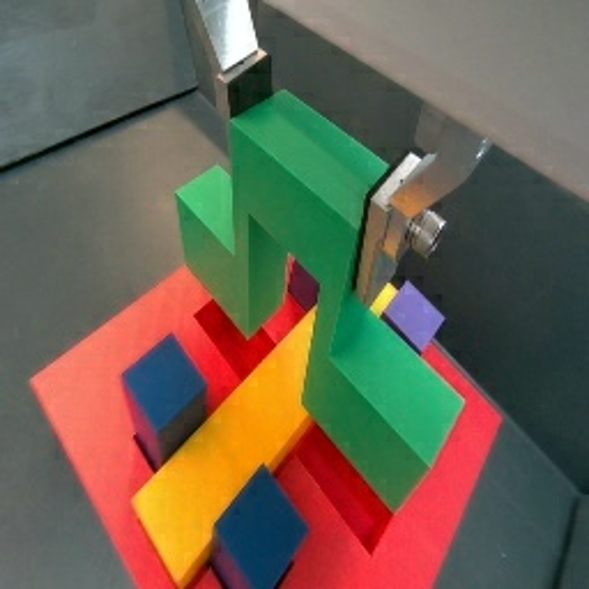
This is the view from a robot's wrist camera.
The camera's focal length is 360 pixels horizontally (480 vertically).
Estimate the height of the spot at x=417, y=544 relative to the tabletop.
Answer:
5.4 cm.
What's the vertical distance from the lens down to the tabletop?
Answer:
27.4 cm.
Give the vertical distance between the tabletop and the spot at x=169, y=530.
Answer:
8.2 cm.
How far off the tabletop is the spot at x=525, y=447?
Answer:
0.0 cm.
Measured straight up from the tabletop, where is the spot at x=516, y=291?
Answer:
7.6 cm.
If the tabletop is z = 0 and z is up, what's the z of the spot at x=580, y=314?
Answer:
9.4 cm.
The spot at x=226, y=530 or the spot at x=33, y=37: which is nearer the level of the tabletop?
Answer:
The spot at x=33, y=37.
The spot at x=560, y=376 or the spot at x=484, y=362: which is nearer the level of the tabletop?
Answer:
The spot at x=484, y=362.
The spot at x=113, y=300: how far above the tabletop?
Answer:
0.0 cm.
